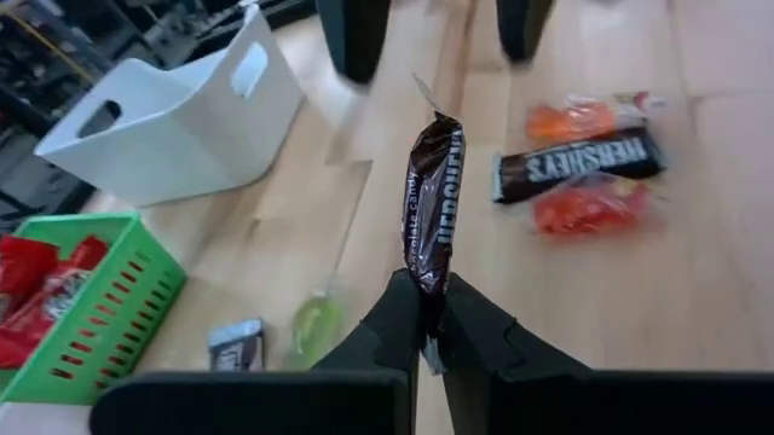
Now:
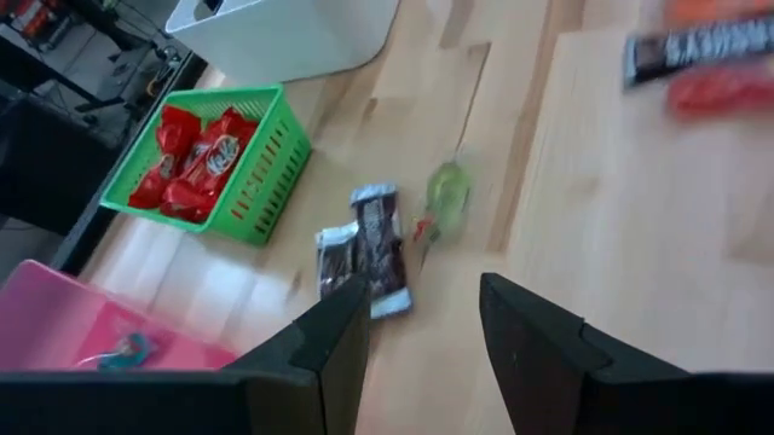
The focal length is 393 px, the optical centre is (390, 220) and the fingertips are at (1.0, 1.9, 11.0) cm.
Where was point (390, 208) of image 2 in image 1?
[249, 356]
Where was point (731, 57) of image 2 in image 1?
[586, 179]
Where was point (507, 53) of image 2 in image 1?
[387, 171]
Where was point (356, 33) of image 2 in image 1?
[236, 153]
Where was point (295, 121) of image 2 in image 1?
[161, 249]
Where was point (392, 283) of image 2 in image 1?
out of view
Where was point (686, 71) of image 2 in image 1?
[549, 193]
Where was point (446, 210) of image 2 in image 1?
[311, 355]
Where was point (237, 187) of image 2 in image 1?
[63, 339]
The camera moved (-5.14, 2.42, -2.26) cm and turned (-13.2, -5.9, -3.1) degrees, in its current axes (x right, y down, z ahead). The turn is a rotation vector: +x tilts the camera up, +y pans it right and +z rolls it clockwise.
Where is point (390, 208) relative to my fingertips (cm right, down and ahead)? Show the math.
In image 1: (249, 356)
Lens distortion: small
Without the rotation = (249, 356) rotated by (13.2, 5.9, 3.1) degrees = (295, 252)
Parallax in x = 295 − 390 = -95 px
Pixels from centre = 295 − 390 = -95 px
Depth = (focal length × move right − pixels from centre × move ahead) / parallax = (393 × (-5.14) − (-95) × (-2.26)) / (-95) = (-2020.02 − 214.7) / (-95) = -2234.72 / (-95) = 23.5 cm
Right of the camera = (x − centre x) × depth / focal length = (390 − 390) × 23.5 / 393 = 0.0 cm
Down from the camera = (y − centre y) × depth / focal length = (208 − 220) × 23.5 / 393 = -0.7 cm
From the fingertips = (right, down, depth) − fingertips = (0.0, -0.7, 23.5) − (1.0, 1.9, 11.0) = (-1.0, -2.6, 12.5) cm
If I closed now, would that point be between the fingertips? no
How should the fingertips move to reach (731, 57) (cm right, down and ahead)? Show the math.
In image 1: (586, 179)
Lens distortion: small
Without the rotation = (586, 179) rotated by (13.2, 5.9, 3.1) degrees = (656, 91)
Parallax in x = 656 − 731 = -75 px
Pixels from centre = 656 − 390 = 266 px
Depth = (focal length × move right − pixels from centre × move ahead) / parallax = (393 × (-5.14) − 266 × (-2.26)) / (-75) = (-2020.02 − (-601.16)) / (-75) = -1418.86 / (-75) = 18.9 cm
Right of the camera ≈ 16.6 cm
Down from the camera ≈ -8.0 cm
From the fingertips = (right, down, depth) − fingertips = (16.6, -8.0, 18.9) − (1.0, 1.9, 11.0) = (15.6, -9.9, 7.9) cm
If I closed now, would that point be between the fingertips? no
